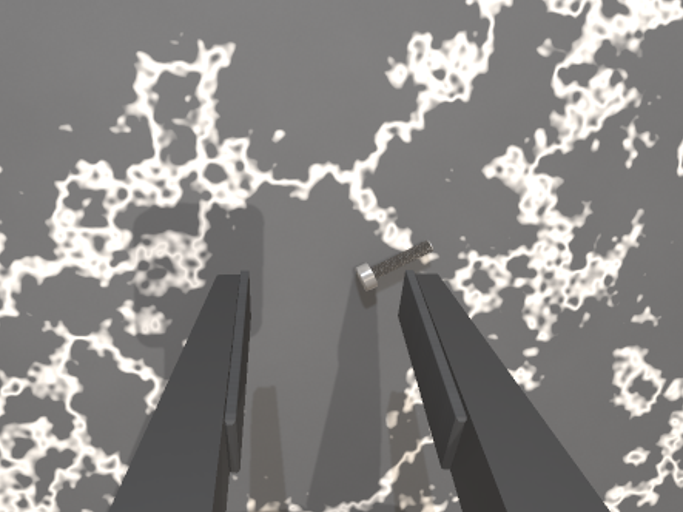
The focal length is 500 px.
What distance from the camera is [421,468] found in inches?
6.86

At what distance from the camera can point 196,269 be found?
5.59 inches

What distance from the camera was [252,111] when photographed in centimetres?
13.3

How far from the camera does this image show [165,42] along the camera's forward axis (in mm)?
124

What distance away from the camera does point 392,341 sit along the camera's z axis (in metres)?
0.160

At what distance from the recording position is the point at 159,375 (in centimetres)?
14.8

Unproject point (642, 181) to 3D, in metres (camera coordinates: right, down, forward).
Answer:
(0.093, -0.024, 0.163)

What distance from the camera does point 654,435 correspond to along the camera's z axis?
0.189 m

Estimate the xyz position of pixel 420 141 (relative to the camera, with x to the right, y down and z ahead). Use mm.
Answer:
(22, -34, 145)

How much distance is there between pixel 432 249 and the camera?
14.9 centimetres
